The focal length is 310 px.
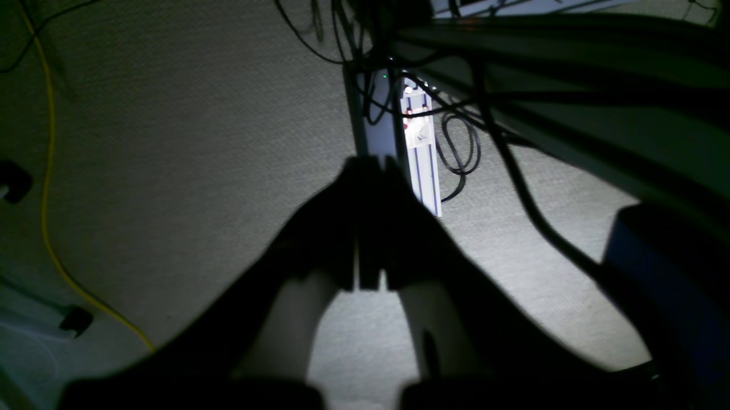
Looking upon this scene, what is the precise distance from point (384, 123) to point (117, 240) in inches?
28.84

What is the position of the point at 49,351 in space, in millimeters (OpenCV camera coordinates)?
(-1002, 446, 943)

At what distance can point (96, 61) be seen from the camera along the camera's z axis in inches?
23.29

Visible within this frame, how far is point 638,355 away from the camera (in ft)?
4.099

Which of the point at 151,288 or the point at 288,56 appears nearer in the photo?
the point at 288,56

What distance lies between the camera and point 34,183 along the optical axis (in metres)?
0.690

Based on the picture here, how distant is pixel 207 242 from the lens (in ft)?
2.655

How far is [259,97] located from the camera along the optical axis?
650 millimetres

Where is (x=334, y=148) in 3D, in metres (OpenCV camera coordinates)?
(-0.084, -0.138, 0.720)

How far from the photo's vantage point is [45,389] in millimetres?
1025

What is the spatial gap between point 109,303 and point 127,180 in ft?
1.382

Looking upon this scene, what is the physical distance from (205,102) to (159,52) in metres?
0.116

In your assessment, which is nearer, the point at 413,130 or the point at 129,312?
the point at 413,130

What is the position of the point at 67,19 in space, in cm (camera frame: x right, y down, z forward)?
(-55.9, -34.9, 55.6)

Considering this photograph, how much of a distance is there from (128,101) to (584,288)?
1359mm

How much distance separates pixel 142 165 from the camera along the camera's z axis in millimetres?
696

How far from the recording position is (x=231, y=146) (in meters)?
0.695

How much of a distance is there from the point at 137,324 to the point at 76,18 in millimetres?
806

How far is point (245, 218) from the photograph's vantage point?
0.789 meters

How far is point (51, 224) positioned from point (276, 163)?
57.7 centimetres

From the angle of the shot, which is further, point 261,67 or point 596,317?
point 596,317
